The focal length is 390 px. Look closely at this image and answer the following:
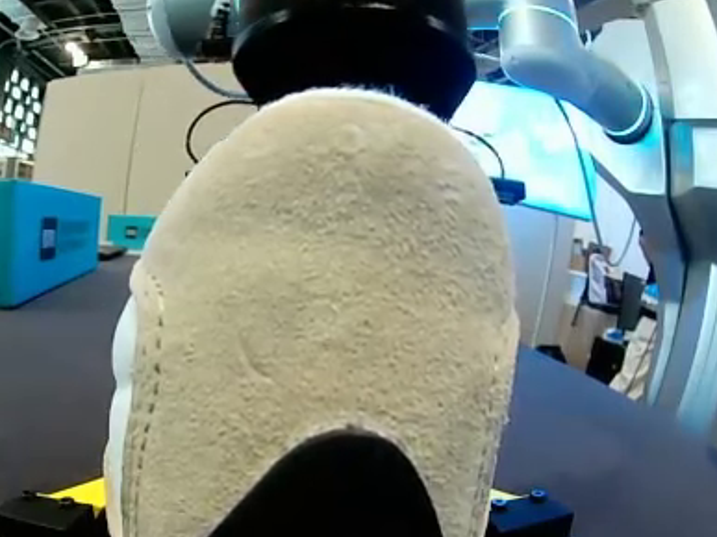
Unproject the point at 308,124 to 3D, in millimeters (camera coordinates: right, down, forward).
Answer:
(-6, -20, 51)

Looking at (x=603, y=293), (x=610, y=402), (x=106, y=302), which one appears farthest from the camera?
(x=603, y=293)

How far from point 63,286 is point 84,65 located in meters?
5.709

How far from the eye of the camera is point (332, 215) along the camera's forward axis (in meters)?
0.052

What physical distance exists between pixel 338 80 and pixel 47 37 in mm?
6304

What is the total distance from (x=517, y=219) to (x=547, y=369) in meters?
2.389

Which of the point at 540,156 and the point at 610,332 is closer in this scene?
the point at 540,156

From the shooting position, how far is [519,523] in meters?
0.063

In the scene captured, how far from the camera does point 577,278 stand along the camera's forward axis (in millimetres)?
2722

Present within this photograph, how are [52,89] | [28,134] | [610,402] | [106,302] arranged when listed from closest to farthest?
[610,402] → [106,302] → [52,89] → [28,134]

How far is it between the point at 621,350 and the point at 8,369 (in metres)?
2.596

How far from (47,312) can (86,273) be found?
0.917ft

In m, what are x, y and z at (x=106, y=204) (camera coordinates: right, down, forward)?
(-1.545, -0.460, 2.078)

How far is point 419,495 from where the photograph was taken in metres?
0.047

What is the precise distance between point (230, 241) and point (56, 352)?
0.269 metres

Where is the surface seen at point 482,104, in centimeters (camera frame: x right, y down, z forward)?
(67.9, -87.3, 188.4)

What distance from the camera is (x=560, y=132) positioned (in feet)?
5.683

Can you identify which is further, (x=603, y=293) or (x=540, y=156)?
(x=603, y=293)

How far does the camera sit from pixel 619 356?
1965mm

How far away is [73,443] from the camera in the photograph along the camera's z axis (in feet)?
0.420

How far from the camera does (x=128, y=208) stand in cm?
210.4

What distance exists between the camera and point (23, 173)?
2778 millimetres
